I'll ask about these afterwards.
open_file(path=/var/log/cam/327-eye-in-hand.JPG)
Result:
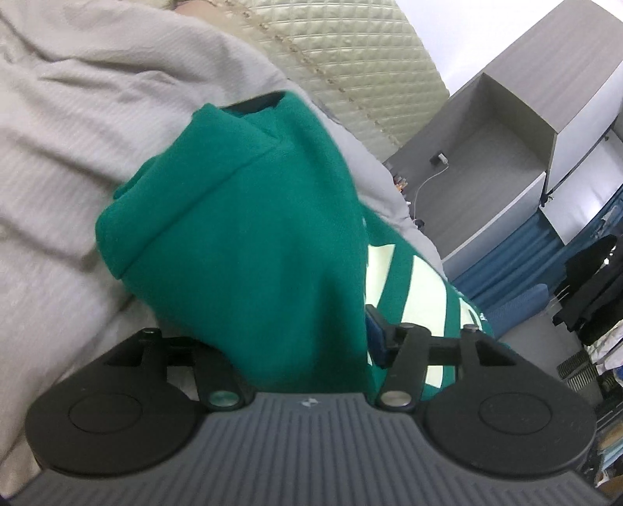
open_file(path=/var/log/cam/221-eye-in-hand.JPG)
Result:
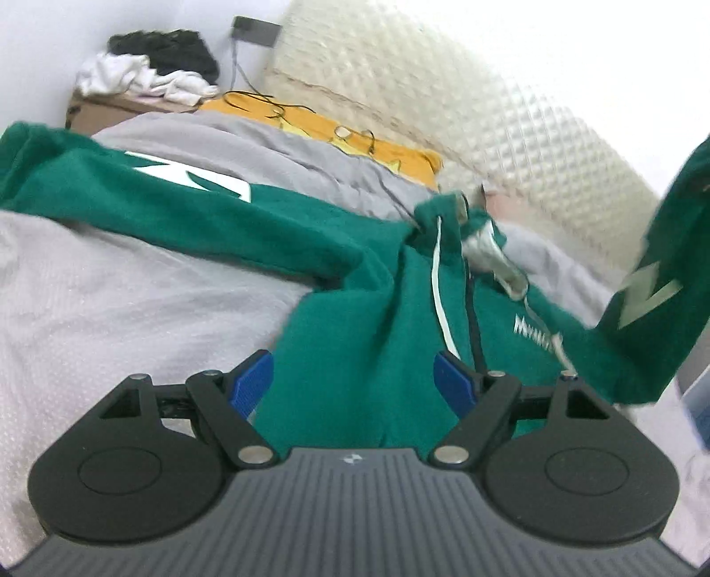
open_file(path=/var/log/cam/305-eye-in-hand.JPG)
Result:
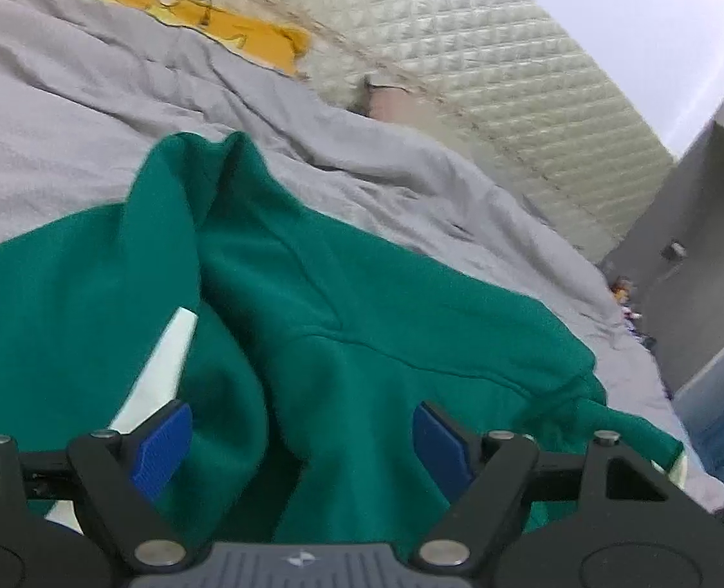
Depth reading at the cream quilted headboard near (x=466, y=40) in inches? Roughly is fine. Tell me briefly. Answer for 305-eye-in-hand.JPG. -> About 39 in from the camera.
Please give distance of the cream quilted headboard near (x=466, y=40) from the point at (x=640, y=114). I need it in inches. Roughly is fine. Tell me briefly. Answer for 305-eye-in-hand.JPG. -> That's roughly 24 in.
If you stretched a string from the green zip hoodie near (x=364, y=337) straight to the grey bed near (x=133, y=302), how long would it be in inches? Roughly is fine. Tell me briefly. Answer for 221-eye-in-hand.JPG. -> Somewhere around 8 in.
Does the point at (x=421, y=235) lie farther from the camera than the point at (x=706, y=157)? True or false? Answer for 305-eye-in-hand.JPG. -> False.
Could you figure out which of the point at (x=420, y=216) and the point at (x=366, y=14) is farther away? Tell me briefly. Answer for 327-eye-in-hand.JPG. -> the point at (x=420, y=216)
